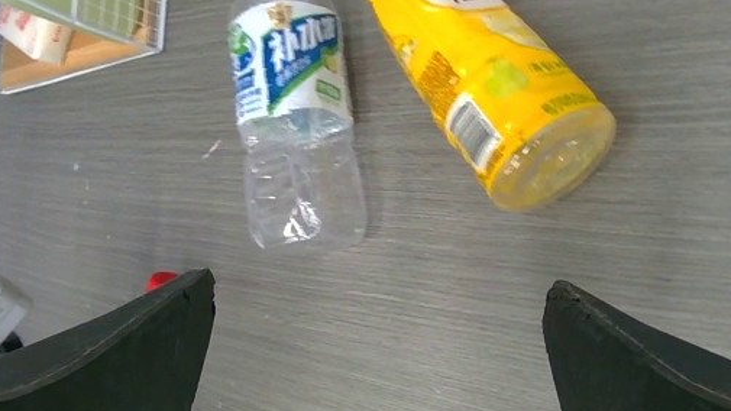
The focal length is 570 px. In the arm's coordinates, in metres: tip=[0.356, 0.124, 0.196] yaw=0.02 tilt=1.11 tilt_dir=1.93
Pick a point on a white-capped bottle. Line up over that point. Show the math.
White-capped bottle: pixel (294, 119)
Spot straight below the gripper: (569, 292)
Error right in the picture ≈ -0.138 m
Error up in the picture ≈ 0.100 m
Picture right, in the arm's axes = (cos(yaw), sin(yaw)) = (cos(0.02), sin(0.02)) = (1.000, 0.020)
Picture up, in the arm's axes = (-sin(yaw), cos(yaw)) = (-0.020, 1.000)
Move = error right × picture right + error up × picture up = -0.138 × (1.000, 0.020) + 0.100 × (-0.020, 1.000) = (-0.140, 0.097) m
New position = tip + move = (0.356, 0.124) + (-0.140, 0.097) = (0.216, 0.221) m
Distance to move = √((-0.140)² + 0.097²) = 0.170 m
Lined up before the move (within 0.02 m)? 0.170 ≥ 0.02, so no
